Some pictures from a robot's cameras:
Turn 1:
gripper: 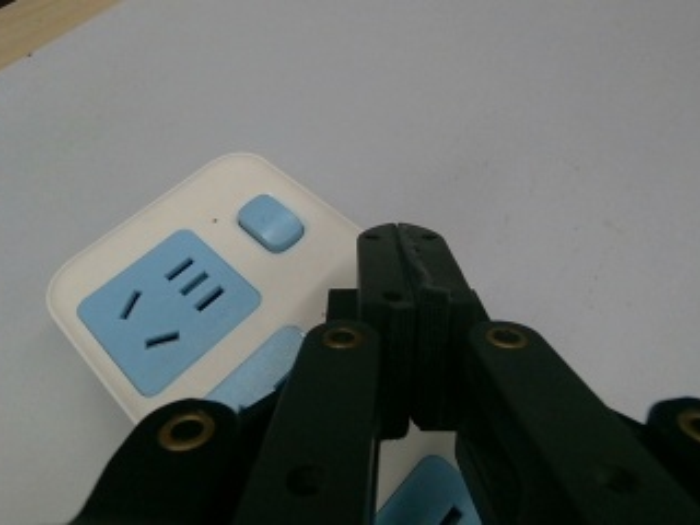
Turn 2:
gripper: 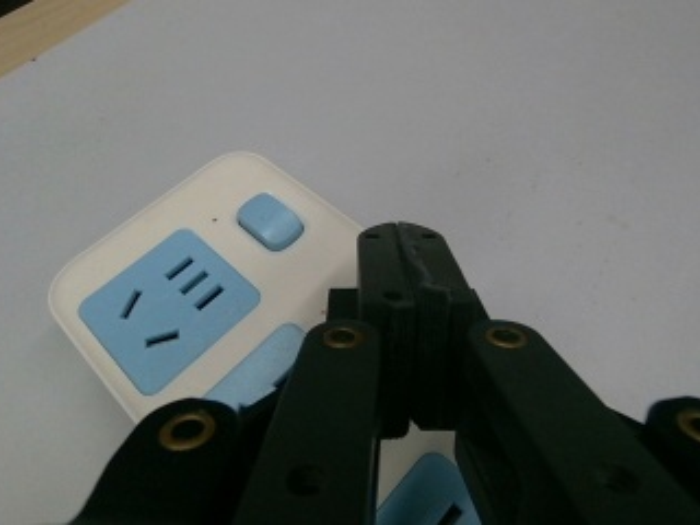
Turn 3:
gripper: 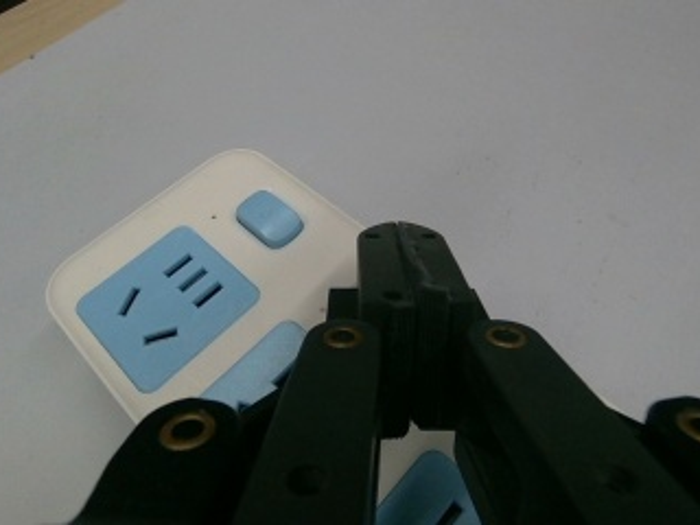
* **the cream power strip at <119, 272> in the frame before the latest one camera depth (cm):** 12
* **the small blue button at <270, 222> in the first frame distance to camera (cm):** 12
